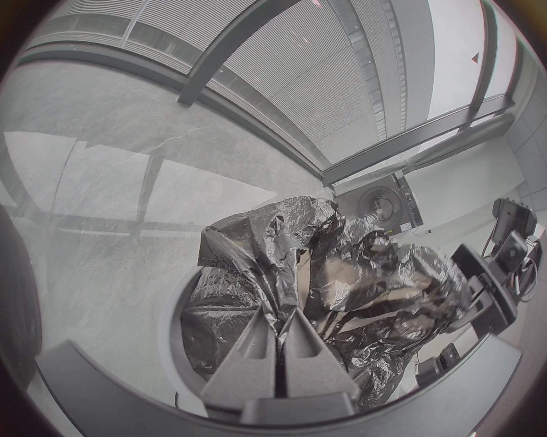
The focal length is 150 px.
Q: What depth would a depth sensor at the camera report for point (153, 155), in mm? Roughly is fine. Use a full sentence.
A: Point (153, 155) lies at roughly 334mm from the camera.
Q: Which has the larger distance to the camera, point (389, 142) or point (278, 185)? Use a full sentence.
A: Between point (389, 142) and point (278, 185), the more distant from the lens is point (389, 142).
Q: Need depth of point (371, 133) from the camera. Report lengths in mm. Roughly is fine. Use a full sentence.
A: The distance between the lens and point (371, 133) is 1003mm.
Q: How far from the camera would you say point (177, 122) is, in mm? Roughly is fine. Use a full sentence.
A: Seen from the camera, point (177, 122) lies at a depth of 416mm.
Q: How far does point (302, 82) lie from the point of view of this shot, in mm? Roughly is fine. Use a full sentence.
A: The distance from the camera to point (302, 82) is 581mm.
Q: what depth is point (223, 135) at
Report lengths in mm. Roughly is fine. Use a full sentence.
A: The camera is separated from point (223, 135) by 576mm.
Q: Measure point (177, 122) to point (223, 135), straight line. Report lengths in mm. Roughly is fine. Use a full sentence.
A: Between point (177, 122) and point (223, 135), the distance is 200mm.
